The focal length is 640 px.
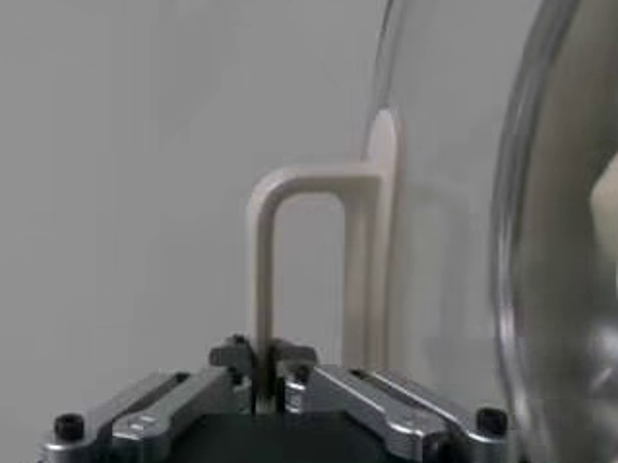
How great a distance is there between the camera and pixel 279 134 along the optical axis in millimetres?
553

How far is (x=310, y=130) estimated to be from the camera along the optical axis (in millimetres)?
555

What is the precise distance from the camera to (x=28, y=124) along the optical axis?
53.8 cm

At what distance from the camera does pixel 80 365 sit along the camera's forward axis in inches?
21.54

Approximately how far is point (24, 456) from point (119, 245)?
208 mm

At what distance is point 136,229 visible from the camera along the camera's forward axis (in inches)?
21.51

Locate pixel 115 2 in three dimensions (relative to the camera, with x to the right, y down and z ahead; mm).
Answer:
(-170, -201, 536)

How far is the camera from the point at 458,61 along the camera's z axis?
0.566m

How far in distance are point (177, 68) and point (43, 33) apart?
0.411 feet

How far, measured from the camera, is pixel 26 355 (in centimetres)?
54.5

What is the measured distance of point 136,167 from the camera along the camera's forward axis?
1.784 feet

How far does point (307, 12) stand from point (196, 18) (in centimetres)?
9.6

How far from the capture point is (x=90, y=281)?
1.789 ft

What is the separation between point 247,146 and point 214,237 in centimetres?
8.4

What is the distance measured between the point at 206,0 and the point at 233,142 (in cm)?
12.5

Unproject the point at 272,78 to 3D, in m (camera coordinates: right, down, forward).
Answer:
(-0.033, -0.132, 0.549)

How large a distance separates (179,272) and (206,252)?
0.029 m

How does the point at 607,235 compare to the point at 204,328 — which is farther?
the point at 204,328

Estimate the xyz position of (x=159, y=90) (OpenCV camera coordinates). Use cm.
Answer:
(-13.0, -12.3, 54.2)
